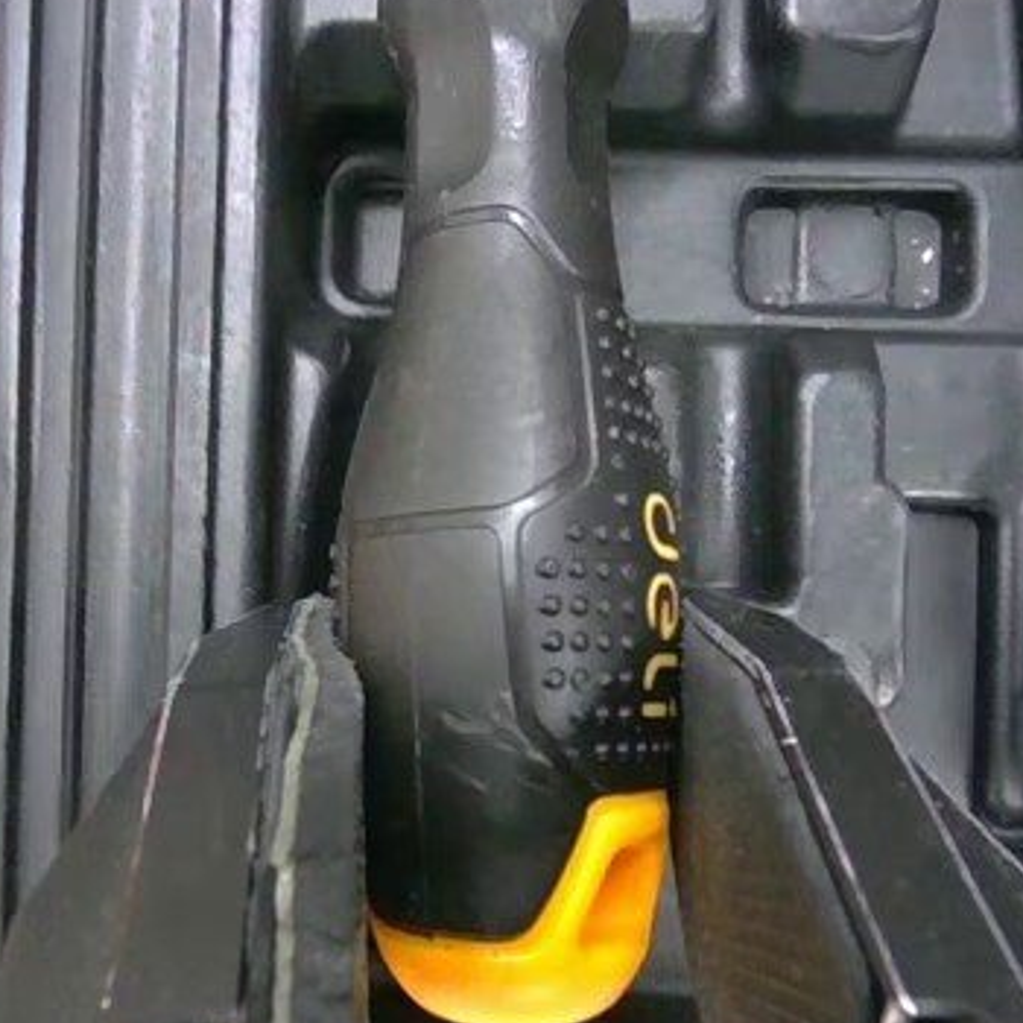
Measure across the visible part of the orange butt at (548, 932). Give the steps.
Actual size ≈ 2.0 cm
Opposite edges: (418, 1003), (665, 870)
Size in pixels = √((665 − 418)² + (1003 − 870)²) = 281 px
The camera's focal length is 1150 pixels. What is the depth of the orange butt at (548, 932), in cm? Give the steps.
Depth = focal length × actual size / size in pixels = 1150 × 2.0 / 281 = 8.2 cm
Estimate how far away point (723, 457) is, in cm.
11.8
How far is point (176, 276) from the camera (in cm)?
10.3
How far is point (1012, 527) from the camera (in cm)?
11.7
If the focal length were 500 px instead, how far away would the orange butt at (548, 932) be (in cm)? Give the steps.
Depth = focal length × actual size / size in pixels = 500 × 2.0 / 281 = 3.6 cm
